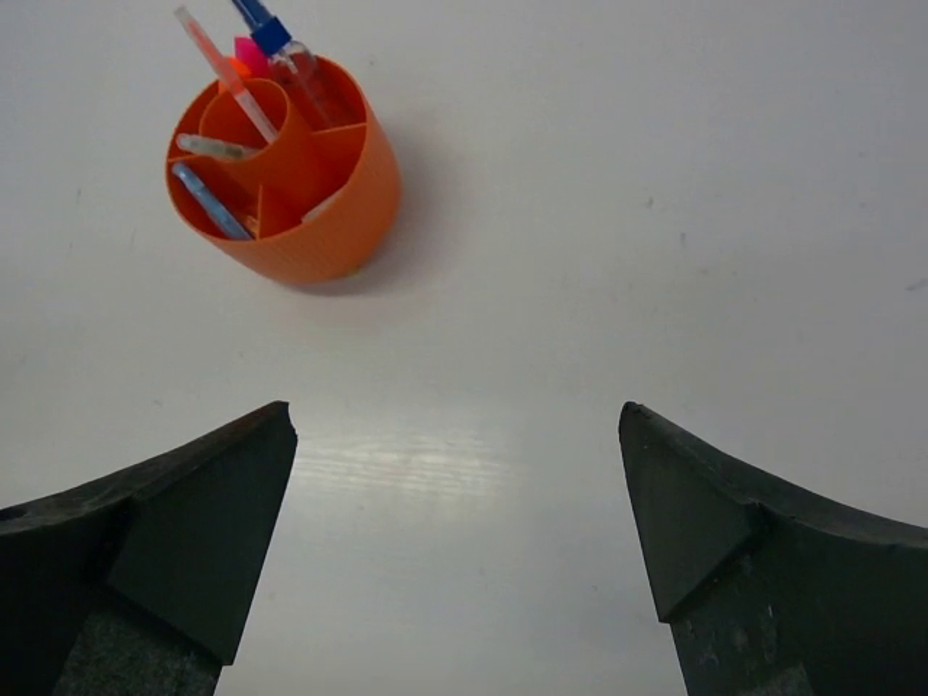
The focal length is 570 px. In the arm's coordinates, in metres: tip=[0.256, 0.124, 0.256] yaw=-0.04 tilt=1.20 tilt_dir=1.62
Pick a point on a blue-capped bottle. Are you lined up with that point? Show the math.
Blue-capped bottle: at (268, 29)
Spot straight below the gripper: (548, 485)
Offset right in the image ≈ -0.152 m
Offset up in the image ≈ 0.271 m
Image right, in the arm's axes = (cos(yaw), sin(yaw)) = (cos(-0.04), sin(-0.04)) = (0.999, -0.040)
Image up, in the arm's axes = (-sin(yaw), cos(yaw)) = (0.040, 0.999)
Move = offset right × image right + offset up × image up = -0.152 × (0.999, -0.040) + 0.271 × (0.040, 0.999) = (-0.141, 0.277) m
Target = tip + move = (0.256, 0.124) + (-0.141, 0.277) = (0.115, 0.401) m
Distance to move = √((-0.141)² + 0.277²) = 0.311 m
Lined up (within 0.02 m)? 0.311 ≥ 0.02, so no
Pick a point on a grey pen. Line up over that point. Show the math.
Grey pen: at (208, 145)
Spot straight below the gripper: (548, 485)
Offset right in the image ≈ -0.183 m
Offset up in the image ≈ 0.189 m
Image right, in the arm's axes = (cos(yaw), sin(yaw)) = (cos(-0.04), sin(-0.04)) = (0.999, -0.040)
Image up, in the arm's axes = (-sin(yaw), cos(yaw)) = (0.040, 0.999)
Move = offset right × image right + offset up × image up = -0.183 × (0.999, -0.040) + 0.189 × (0.040, 0.999) = (-0.175, 0.196) m
Target = tip + move = (0.256, 0.124) + (-0.175, 0.196) = (0.081, 0.320) m
Distance to move = √((-0.175)² + 0.196²) = 0.263 m
Already lined up (within 0.02 m)? 0.263 ≥ 0.02, so no
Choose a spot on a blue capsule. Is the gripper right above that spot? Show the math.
Blue capsule: at (210, 200)
Spot straight below the gripper: (548, 485)
Offset right in the image ≈ -0.218 m
Offset up in the image ≈ 0.187 m
Image right, in the arm's axes = (cos(yaw), sin(yaw)) = (cos(-0.04), sin(-0.04)) = (0.999, -0.040)
Image up, in the arm's axes = (-sin(yaw), cos(yaw)) = (0.040, 0.999)
Move = offset right × image right + offset up × image up = -0.218 × (0.999, -0.040) + 0.187 × (0.040, 0.999) = (-0.210, 0.196) m
Target = tip + move = (0.256, 0.124) + (-0.210, 0.196) = (0.046, 0.320) m
Distance to move = √((-0.210)² + 0.196²) = 0.287 m
Lined up (within 0.02 m)? 0.287 ≥ 0.02, so no
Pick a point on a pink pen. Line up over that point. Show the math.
Pink pen: at (222, 61)
Spot straight below the gripper: (548, 485)
Offset right in the image ≈ -0.175 m
Offset up in the image ≈ 0.241 m
Image right, in the arm's axes = (cos(yaw), sin(yaw)) = (cos(-0.04), sin(-0.04)) = (0.999, -0.040)
Image up, in the arm's axes = (-sin(yaw), cos(yaw)) = (0.040, 0.999)
Move = offset right × image right + offset up × image up = -0.175 × (0.999, -0.040) + 0.241 × (0.040, 0.999) = (-0.165, 0.248) m
Target = tip + move = (0.256, 0.124) + (-0.165, 0.248) = (0.091, 0.372) m
Distance to move = √((-0.165)² + 0.248²) = 0.298 m
Already lined up (within 0.02 m)? 0.298 ≥ 0.02, so no
